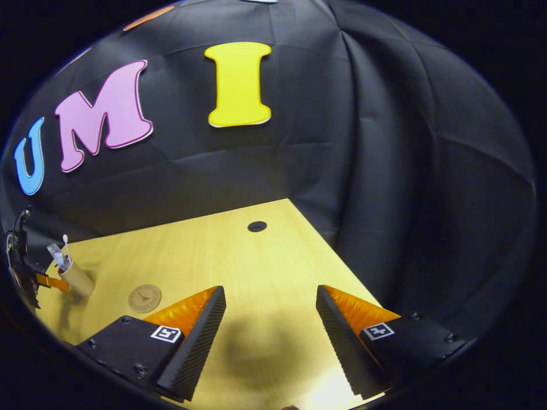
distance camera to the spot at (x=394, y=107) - 0.361 metres
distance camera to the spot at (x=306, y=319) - 0.229 metres
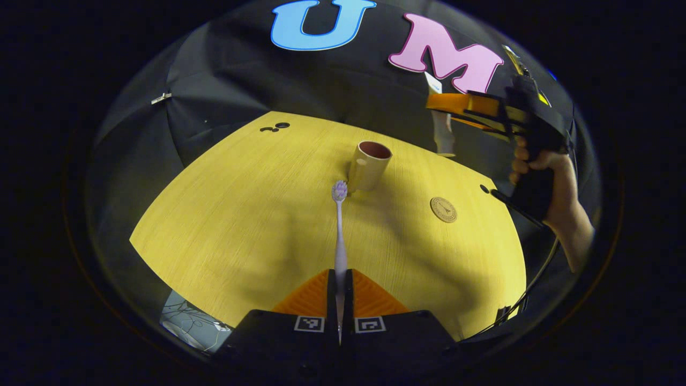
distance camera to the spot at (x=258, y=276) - 0.210 metres
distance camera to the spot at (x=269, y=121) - 0.544 metres
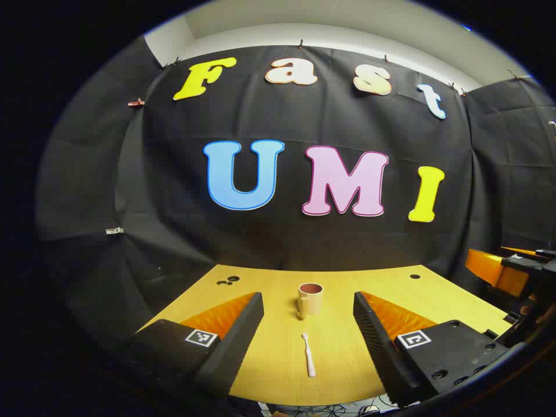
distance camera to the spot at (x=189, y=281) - 0.781 metres
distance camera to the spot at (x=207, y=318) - 0.100 metres
